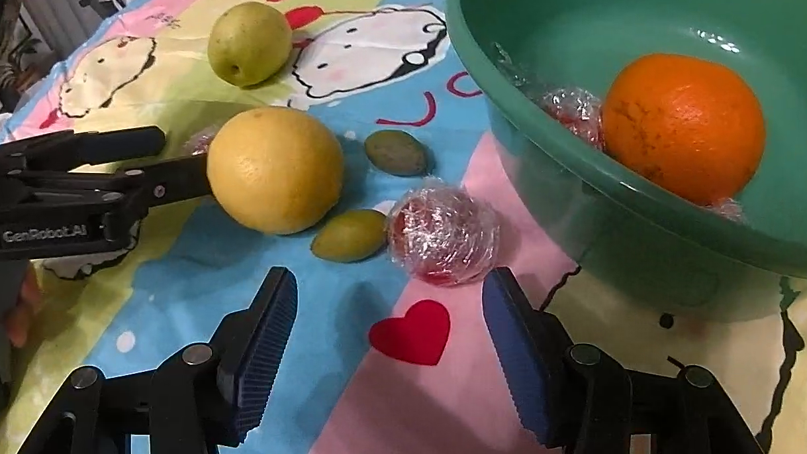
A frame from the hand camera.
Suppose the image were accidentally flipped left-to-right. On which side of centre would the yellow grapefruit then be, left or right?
right

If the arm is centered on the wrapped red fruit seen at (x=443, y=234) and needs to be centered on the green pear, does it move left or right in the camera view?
left

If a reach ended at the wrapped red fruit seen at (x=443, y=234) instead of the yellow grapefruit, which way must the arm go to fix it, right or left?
left

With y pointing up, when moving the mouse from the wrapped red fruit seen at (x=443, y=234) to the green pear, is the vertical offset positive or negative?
positive

